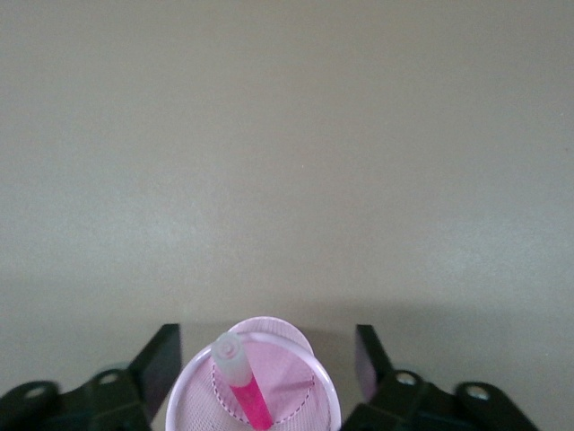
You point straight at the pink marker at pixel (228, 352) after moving 0.019 m to the left and 0.002 m down.
